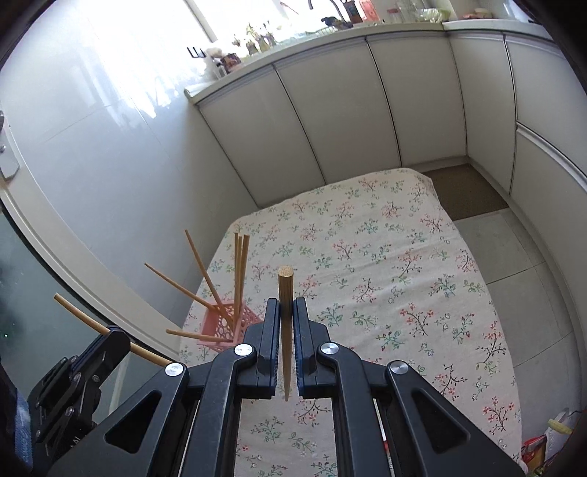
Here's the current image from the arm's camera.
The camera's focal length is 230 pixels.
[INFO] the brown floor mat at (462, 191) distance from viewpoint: 80 centimetres
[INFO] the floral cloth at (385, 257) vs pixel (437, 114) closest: the floral cloth at (385, 257)
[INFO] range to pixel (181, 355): 41 centimetres
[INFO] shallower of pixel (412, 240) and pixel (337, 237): pixel (412, 240)
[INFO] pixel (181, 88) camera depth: 75 centimetres
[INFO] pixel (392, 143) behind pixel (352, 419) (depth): 84 centimetres
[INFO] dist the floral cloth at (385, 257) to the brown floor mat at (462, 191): 80 centimetres
